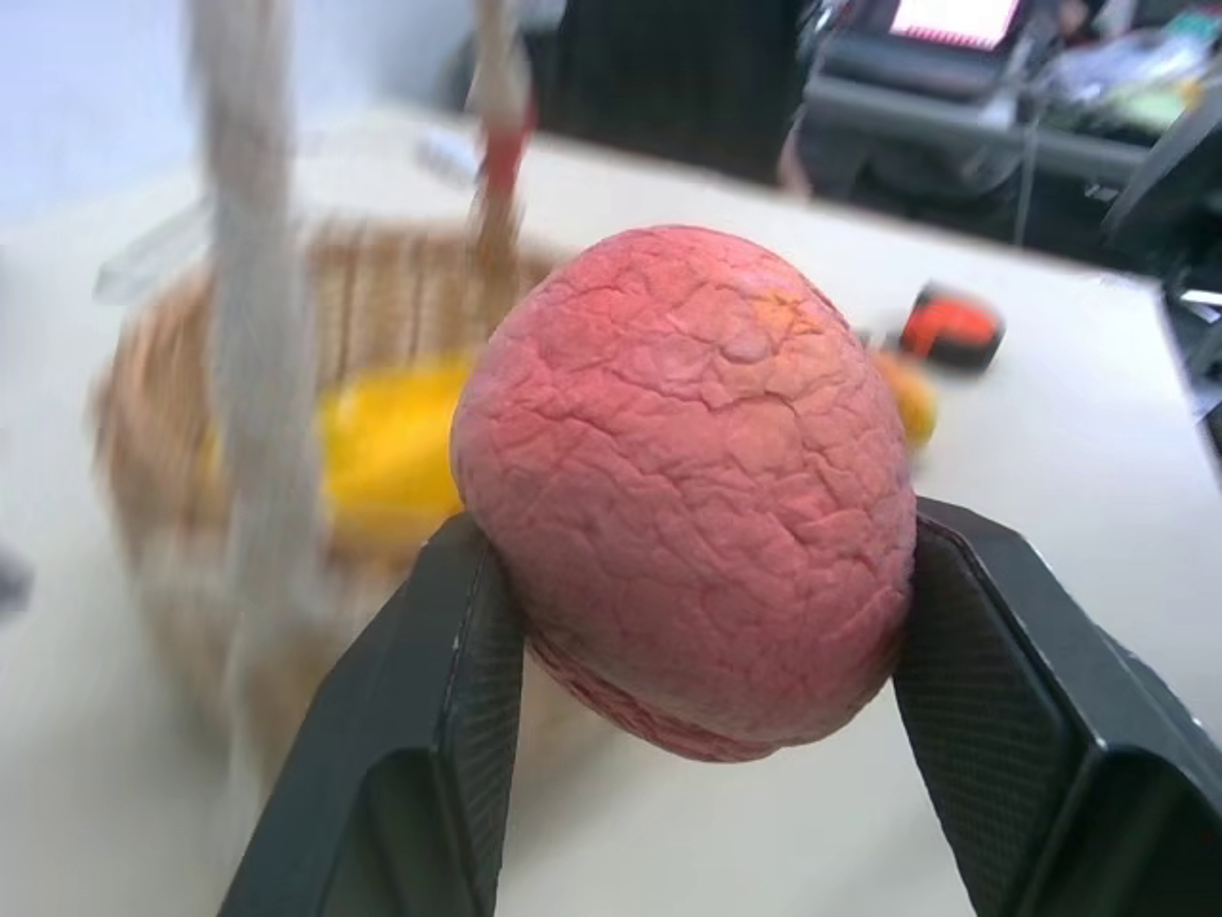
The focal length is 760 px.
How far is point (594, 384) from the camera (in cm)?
7.8
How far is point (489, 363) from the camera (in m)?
0.087
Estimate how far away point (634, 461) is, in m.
0.074
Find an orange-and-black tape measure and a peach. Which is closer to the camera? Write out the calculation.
Orange-and-black tape measure: at (949, 325), depth: about 50.7 cm
Peach: at (692, 484), depth: about 7.3 cm
Comparison: 7.3 < 50.7
Answer: peach
